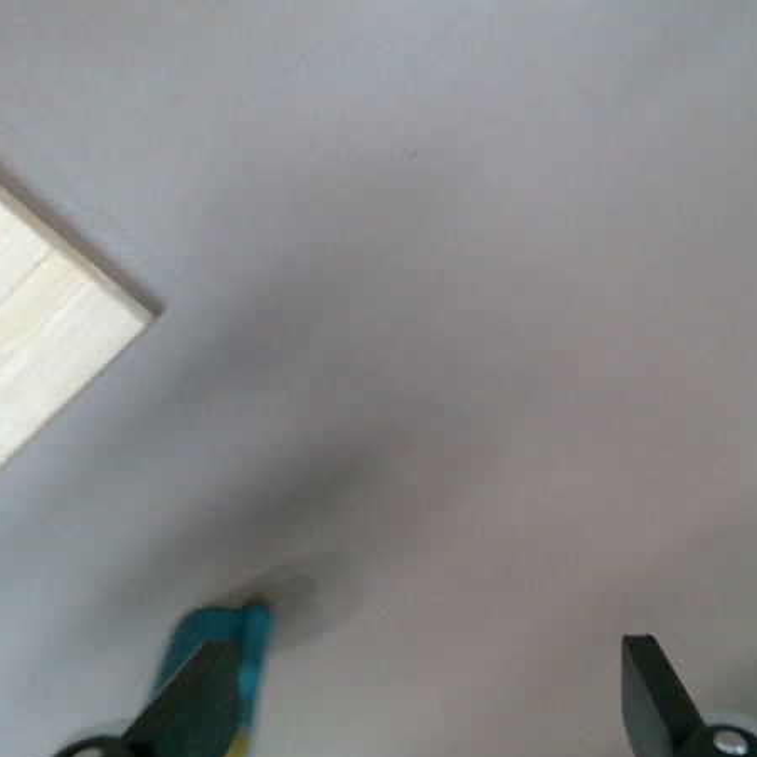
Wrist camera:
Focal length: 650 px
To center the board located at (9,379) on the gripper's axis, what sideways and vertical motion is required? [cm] left by 27.0 centimeters, up by 4.9 centimeters
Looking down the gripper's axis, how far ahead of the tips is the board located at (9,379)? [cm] roughly 23.8 centimeters
